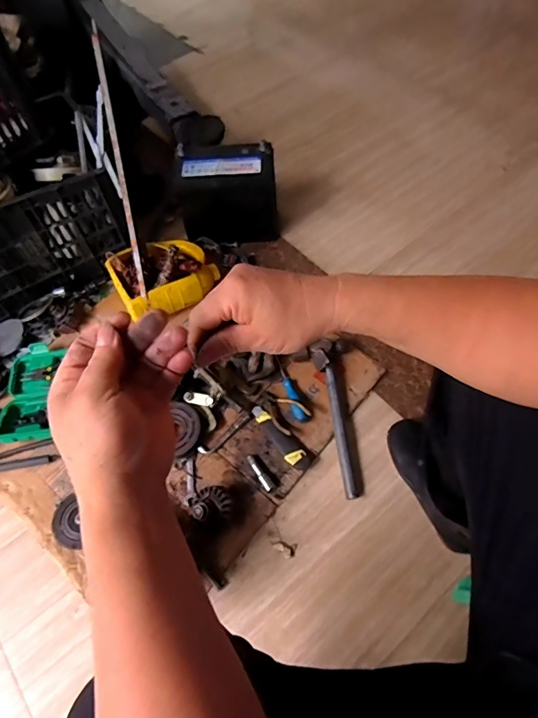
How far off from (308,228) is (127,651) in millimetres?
1044

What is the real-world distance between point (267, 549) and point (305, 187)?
93.5 cm

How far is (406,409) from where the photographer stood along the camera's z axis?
90.8 centimetres

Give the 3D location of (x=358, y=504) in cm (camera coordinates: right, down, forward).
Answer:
(16.6, 27.1, 81.2)

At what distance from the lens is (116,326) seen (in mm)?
309

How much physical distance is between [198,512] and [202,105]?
54.89 inches

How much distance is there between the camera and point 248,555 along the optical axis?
0.778m

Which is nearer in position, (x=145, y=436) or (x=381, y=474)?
(x=145, y=436)

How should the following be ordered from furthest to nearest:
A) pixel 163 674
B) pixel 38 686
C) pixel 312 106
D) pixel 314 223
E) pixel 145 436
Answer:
pixel 312 106 > pixel 314 223 > pixel 38 686 > pixel 145 436 > pixel 163 674

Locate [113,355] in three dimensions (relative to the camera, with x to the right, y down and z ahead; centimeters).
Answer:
(-10.6, -0.3, 29.8)

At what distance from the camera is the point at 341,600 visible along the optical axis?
732mm

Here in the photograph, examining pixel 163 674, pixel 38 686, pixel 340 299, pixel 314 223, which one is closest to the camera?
pixel 163 674

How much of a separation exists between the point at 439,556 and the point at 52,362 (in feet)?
2.858

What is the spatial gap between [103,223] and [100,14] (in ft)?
3.516

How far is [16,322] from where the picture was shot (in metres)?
1.006

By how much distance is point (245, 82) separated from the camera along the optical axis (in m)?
1.487

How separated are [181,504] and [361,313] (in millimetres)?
623

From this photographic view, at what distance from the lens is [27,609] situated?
768 millimetres

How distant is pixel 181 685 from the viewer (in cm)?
24.0

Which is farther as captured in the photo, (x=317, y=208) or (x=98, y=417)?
(x=317, y=208)

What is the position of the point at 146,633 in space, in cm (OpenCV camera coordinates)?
(-6.9, 15.4, 24.5)

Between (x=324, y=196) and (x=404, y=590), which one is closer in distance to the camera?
(x=404, y=590)

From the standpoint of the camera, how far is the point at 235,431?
34.68 inches
